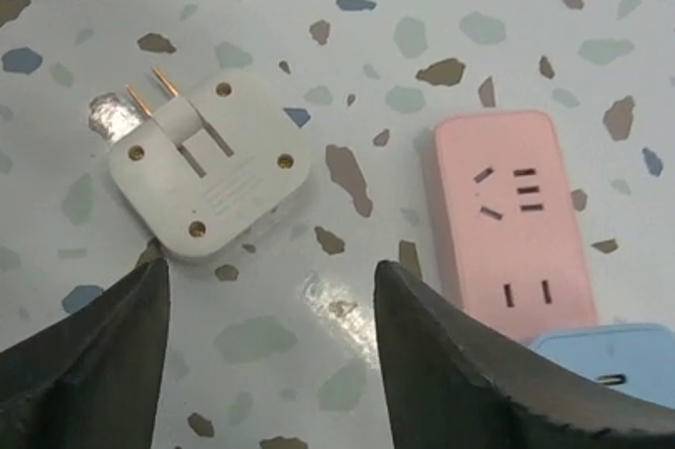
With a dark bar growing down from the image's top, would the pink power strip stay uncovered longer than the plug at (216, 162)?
yes
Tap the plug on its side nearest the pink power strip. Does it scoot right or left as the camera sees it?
left
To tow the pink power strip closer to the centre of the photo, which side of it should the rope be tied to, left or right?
left
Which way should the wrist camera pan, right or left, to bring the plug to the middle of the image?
left
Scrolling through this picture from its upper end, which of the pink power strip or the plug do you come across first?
the plug
